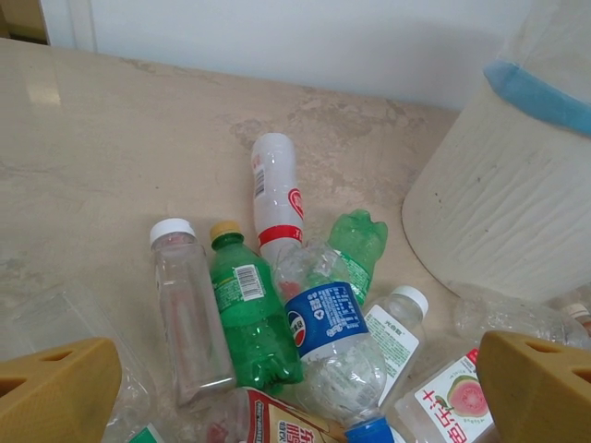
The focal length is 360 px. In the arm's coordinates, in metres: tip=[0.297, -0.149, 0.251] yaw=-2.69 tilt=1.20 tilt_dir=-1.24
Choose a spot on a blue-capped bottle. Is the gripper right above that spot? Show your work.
Blue-capped bottle: at (342, 388)
Spot straight below the gripper: below the image
Offset right in the image ~ 0.080 m
Offset up in the image ~ 0.039 m
Image right, in the arm's axes = (cos(yaw), sin(yaw)) = (cos(-2.69), sin(-2.69)) = (-0.900, -0.436)
Image up, in the arm's axes = (-sin(yaw), cos(yaw)) = (0.436, -0.900)
Move = offset right * image right + offset up * image up = 0.080 * (-0.900, -0.436) + 0.039 * (0.436, -0.900) = (-0.055, -0.070) m
Target = tip + move = (0.297, -0.149) + (-0.055, -0.070) = (0.242, -0.219) m
Length of the move = sqrt((-0.055)**2 + (-0.070)**2) = 0.089 m
Lined up (within 0.02 m)? 0.089 >= 0.02, so no
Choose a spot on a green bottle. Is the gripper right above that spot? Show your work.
Green bottle: at (263, 351)
Spot straight below the gripper: below the image
Offset right in the image ~ 0.032 m
Offset up in the image ~ 0.070 m
Image right, in the arm's axes = (cos(yaw), sin(yaw)) = (cos(-2.69), sin(-2.69)) = (-0.900, -0.436)
Image up, in the arm's axes = (-sin(yaw), cos(yaw)) = (0.436, -0.900)
Move = offset right * image right + offset up * image up = 0.032 * (-0.900, -0.436) + 0.070 * (0.436, -0.900) = (0.002, -0.077) m
Target = tip + move = (0.297, -0.149) + (0.002, -0.077) = (0.299, -0.226) m
Length of the move = sqrt(0.002**2 + (-0.077)**2) = 0.077 m
Lined up (within 0.02 m)? 0.077 >= 0.02, so no
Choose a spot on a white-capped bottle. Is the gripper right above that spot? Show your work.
White-capped bottle: at (278, 197)
Spot straight below the gripper: below the image
Offset right in the image ~ 0.037 m
Offset up in the image ~ 0.235 m
Image right, in the arm's axes = (cos(yaw), sin(yaw)) = (cos(-2.69), sin(-2.69)) = (-0.900, -0.436)
Image up, in the arm's axes = (-sin(yaw), cos(yaw)) = (0.436, -0.900)
Move = offset right * image right + offset up * image up = 0.037 * (-0.900, -0.436) + 0.235 * (0.436, -0.900) = (0.069, -0.228) m
Target = tip + move = (0.297, -0.149) + (0.069, -0.228) = (0.366, -0.377) m
Length of the move = sqrt(0.069**2 + (-0.228)**2) = 0.238 m
Lined up (within 0.02 m)? 0.238 >= 0.02, so no
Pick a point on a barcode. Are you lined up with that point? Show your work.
Barcode: at (247, 274)
Spot straight below the gripper: below the image
Offset right in the image ~ 0.012 m
Offset up in the image ~ 0.130 m
Image right, in the arm's axes = (cos(yaw), sin(yaw)) = (cos(-2.69), sin(-2.69)) = (-0.900, -0.436)
Image up, in the arm's axes = (-sin(yaw), cos(yaw)) = (0.436, -0.900)
Move = offset right * image right + offset up * image up = 0.012 * (-0.900, -0.436) + 0.130 * (0.436, -0.900) = (0.046, -0.122) m
Target = tip + move = (0.297, -0.149) + (0.046, -0.122) = (0.343, -0.271) m
Length of the move = sqrt(0.046**2 + (-0.122)**2) = 0.130 m
Lined up (within 0.02 m)? 0.130 >= 0.02, so no
